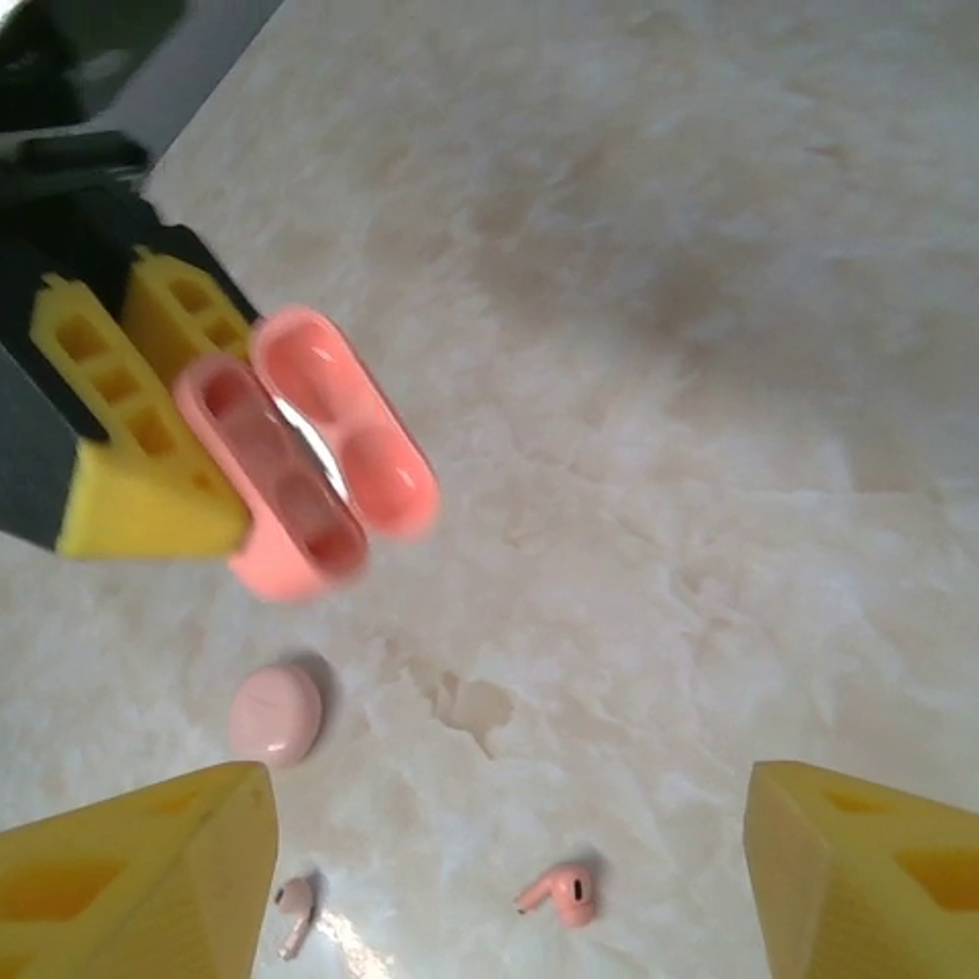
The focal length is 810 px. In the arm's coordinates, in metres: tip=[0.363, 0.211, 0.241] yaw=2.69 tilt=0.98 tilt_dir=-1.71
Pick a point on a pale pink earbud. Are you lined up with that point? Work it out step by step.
Pale pink earbud: pixel (568, 882)
Spot straight below the gripper: (777, 864)
Gap right in the picture ≈ -0.073 m
Gap up in the picture ≈ -0.004 m
Picture right, in the arm's axes = (cos(yaw), sin(yaw)) = (cos(2.69), sin(2.69)) = (-0.900, 0.436)
Picture up, in the arm's axes = (-sin(yaw), cos(yaw)) = (-0.436, -0.900)
Move = gap right × picture right + gap up × picture up = -0.073 × (-0.900, 0.436) + (-0.004) × (-0.436, -0.900) = (0.067, -0.028) m
New position = tip + move = (0.363, 0.211) + (0.067, -0.028) = (0.430, 0.183) m
Distance to move = √(0.067² + (-0.028)²) = 0.073 m
Lined up (within 0.02 m)? 0.073 ≥ 0.02, so no
